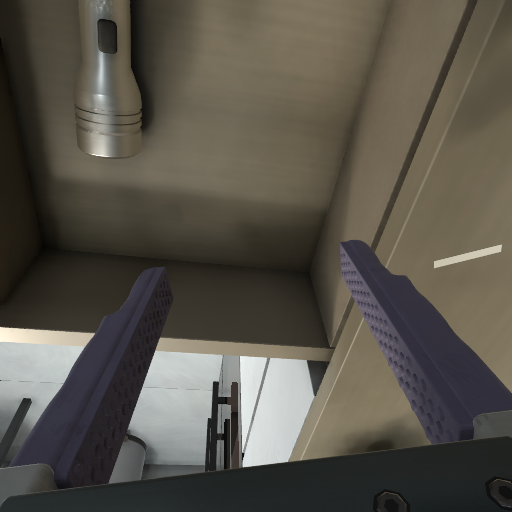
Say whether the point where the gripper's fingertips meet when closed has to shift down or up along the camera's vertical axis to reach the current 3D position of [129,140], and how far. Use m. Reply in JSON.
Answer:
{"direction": "up", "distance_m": 0.087}

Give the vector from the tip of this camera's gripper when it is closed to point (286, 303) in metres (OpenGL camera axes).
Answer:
(0.028, -0.036, -0.173)

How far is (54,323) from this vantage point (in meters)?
0.282

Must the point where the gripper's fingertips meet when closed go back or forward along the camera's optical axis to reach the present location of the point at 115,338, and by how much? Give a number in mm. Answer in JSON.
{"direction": "back", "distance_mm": 52}

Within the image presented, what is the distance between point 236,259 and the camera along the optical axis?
0.372 meters

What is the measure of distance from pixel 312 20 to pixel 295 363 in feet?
0.963

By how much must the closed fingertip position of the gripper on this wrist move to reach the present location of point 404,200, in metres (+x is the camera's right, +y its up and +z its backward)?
(0.078, 0.035, -0.026)

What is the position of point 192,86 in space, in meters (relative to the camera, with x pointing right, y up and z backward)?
(-0.047, 0.126, -0.278)

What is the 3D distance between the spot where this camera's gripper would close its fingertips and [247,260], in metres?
0.205

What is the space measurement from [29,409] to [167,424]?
588 mm

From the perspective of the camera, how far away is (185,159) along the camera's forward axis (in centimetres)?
31.0

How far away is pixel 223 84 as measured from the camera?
279 millimetres

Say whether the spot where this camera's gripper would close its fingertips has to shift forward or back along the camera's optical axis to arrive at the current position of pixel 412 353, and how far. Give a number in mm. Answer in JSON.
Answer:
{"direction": "back", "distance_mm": 75}

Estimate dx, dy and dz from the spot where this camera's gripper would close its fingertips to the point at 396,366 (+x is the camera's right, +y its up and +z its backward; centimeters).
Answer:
(4.0, -2.4, 6.3)

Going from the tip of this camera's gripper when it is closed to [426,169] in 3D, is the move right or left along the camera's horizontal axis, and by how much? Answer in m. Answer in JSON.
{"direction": "right", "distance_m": 0.081}

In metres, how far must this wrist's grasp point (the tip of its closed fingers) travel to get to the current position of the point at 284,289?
0.193

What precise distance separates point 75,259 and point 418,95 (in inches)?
12.01

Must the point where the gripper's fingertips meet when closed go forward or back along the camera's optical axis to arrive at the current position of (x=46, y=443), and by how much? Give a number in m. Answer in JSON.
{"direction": "back", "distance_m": 0.087}

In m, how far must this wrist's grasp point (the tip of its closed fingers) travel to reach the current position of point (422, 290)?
0.111

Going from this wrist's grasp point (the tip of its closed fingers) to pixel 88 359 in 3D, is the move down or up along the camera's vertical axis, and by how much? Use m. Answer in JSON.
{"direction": "down", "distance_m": 0.023}
